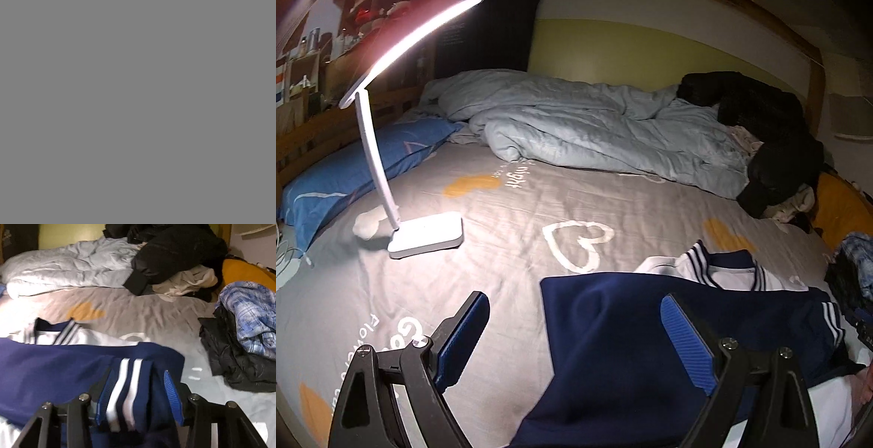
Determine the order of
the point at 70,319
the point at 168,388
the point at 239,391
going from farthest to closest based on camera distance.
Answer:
1. the point at 70,319
2. the point at 239,391
3. the point at 168,388

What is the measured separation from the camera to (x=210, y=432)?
0.147 feet

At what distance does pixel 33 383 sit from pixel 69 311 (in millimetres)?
274

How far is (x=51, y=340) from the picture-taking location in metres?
0.270

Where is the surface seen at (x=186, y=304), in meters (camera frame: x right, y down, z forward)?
(0.177, -0.115, 0.451)

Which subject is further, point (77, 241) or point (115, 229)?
point (77, 241)

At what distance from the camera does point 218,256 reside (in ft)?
1.672

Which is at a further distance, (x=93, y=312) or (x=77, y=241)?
(x=77, y=241)

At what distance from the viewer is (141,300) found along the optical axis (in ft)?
1.480

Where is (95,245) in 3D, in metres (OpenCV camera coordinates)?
(-0.281, -0.595, 0.690)

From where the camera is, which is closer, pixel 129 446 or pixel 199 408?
pixel 199 408

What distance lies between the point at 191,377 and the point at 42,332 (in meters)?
0.369

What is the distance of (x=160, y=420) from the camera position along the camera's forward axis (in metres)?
0.129

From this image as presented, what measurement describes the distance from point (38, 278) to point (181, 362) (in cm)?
76.9

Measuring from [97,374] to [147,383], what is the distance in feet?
0.254

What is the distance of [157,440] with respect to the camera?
110 millimetres

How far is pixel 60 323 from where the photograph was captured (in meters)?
0.321

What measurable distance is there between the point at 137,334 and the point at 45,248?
1.111m

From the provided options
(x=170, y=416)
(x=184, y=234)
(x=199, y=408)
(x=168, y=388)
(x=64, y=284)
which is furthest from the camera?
(x=64, y=284)

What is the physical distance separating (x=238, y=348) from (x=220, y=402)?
3.77 inches

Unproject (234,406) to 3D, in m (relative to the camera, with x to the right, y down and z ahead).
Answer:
(0.063, 0.046, 0.059)

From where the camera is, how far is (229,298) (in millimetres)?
209

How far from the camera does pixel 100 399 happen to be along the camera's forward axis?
0.074 metres
